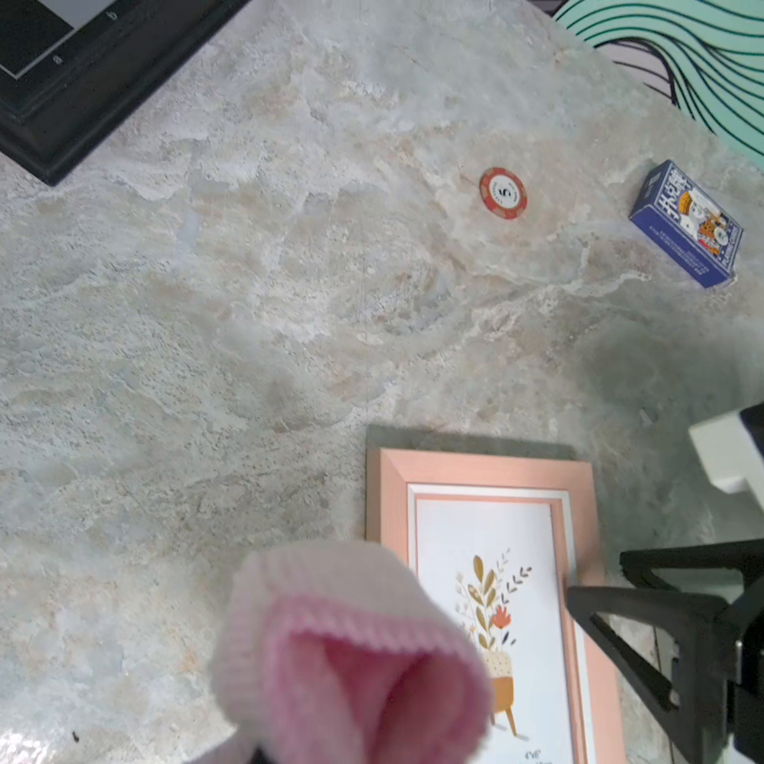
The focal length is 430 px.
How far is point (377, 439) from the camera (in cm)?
25.1
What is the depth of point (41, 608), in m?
0.192
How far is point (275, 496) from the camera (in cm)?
22.9
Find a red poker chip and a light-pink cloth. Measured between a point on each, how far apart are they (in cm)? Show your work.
Red poker chip: pixel (503, 192), depth ≈ 32.2 cm
Light-pink cloth: pixel (350, 677), depth ≈ 7.2 cm
Gap in the image plane ≈ 21.6 cm
Depth gap = 32.2 - 7.2 = 25.0 cm
Total distance = sqrt(gap in the image plane^2 + depth gap^2) = sqrt(21.6^2 + 25.0^2) = 33.0 cm
